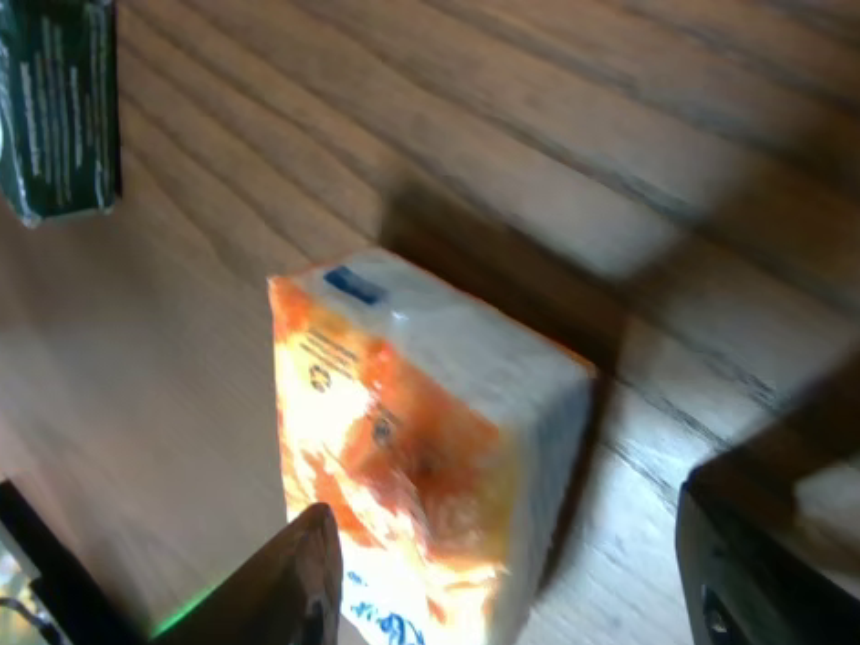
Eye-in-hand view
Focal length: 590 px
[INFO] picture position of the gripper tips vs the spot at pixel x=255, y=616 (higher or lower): higher
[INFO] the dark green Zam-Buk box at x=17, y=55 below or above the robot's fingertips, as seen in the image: above
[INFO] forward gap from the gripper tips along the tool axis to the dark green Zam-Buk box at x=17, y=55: 73 mm
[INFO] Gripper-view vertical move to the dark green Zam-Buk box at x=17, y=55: up
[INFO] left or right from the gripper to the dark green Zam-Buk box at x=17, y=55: left
